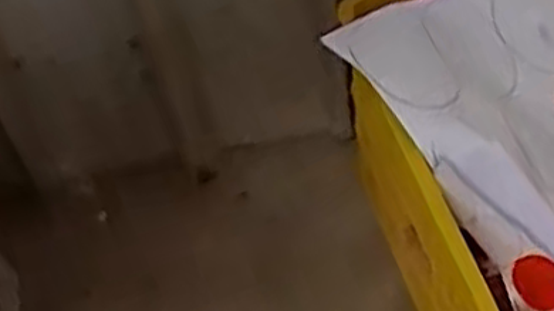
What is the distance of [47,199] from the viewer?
1.30 m

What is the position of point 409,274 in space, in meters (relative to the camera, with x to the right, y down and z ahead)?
(0.170, 0.153, 1.205)

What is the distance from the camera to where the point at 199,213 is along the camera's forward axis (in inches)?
55.04

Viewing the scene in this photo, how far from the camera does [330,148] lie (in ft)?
4.50

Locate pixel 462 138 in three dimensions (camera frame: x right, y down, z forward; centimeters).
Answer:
(19.5, -1.8, 98.5)

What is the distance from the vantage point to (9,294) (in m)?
1.14

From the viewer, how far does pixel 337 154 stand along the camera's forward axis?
4.507 feet

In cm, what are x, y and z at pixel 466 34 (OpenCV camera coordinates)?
(22.2, -14.2, 109.8)

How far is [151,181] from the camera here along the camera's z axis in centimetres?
135.7

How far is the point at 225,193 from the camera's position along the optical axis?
4.551 feet

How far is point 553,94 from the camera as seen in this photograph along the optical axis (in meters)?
1.09

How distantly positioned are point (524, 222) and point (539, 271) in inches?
2.47

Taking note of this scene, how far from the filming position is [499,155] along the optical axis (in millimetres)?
994
